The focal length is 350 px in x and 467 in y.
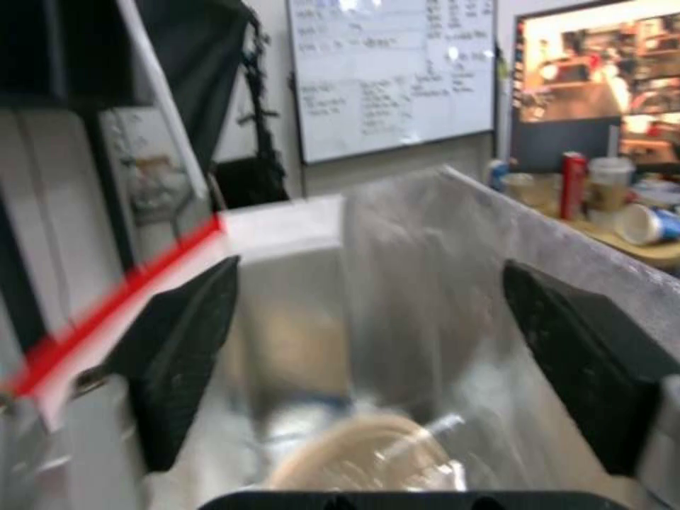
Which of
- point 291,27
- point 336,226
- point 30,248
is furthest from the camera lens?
point 291,27

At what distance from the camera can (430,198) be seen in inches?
10.60

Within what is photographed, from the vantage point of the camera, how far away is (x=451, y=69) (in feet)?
8.077

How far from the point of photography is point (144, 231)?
1.528 meters

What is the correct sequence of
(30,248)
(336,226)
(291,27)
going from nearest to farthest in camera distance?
(336,226) → (30,248) → (291,27)

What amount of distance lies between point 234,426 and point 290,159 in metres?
2.296

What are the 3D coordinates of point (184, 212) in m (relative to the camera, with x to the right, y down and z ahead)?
(-0.792, -0.164, 1.732)

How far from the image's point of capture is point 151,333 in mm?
84

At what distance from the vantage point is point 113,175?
3.675ft

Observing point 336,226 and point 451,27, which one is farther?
point 451,27

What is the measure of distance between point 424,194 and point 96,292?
3.706ft

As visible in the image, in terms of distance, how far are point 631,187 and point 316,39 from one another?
71.37 inches

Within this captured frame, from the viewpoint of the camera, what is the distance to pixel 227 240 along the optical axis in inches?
10.27

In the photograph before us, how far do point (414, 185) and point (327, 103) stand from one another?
217.1 cm

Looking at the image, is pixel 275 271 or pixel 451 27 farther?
pixel 451 27

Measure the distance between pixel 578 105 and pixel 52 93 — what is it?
1.380m

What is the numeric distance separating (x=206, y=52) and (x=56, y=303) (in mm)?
662

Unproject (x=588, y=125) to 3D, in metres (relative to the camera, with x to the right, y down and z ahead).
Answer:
(0.754, -0.298, 1.043)

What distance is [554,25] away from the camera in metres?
1.018

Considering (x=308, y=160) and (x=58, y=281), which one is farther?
(x=308, y=160)

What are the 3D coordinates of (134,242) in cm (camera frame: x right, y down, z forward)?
(-77.8, -3.6, 128.5)

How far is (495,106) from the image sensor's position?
2.629 metres

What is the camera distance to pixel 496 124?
8.761 feet
